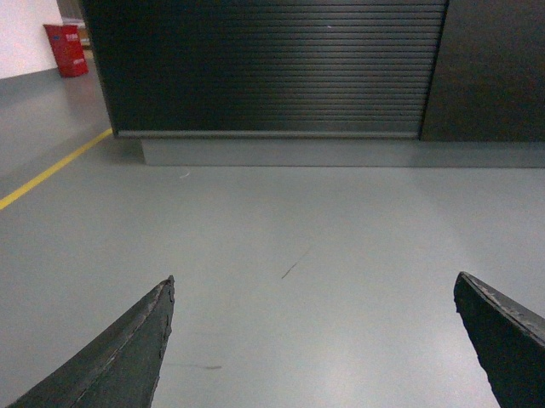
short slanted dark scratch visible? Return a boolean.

True

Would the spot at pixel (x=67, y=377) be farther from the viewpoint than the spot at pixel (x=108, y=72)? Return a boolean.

False

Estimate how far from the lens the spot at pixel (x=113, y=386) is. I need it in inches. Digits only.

2.8

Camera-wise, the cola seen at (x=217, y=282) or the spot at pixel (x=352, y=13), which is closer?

Not visible.

